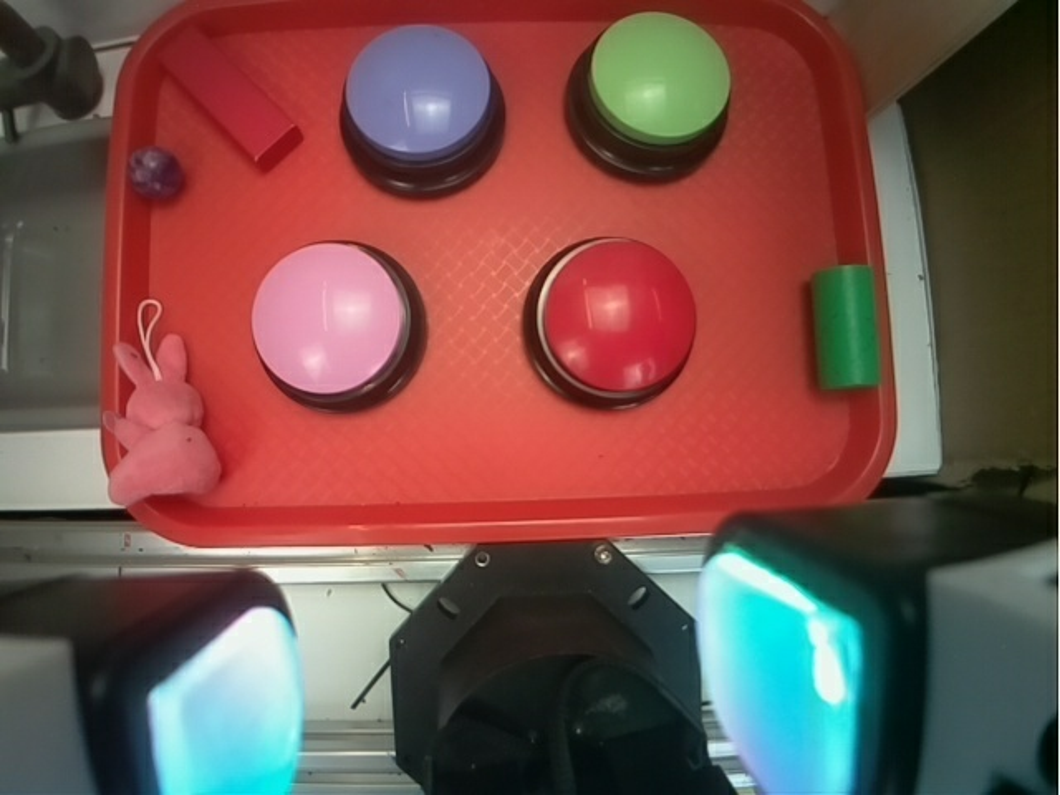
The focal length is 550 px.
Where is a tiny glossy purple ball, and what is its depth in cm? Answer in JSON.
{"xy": [154, 169], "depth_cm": 26.1}
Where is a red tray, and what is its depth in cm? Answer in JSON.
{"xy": [481, 456], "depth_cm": 28.3}
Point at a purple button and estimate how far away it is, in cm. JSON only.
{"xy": [421, 96], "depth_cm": 25.5}
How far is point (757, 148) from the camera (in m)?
0.295
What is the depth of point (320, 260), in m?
0.250
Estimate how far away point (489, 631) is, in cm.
24.4
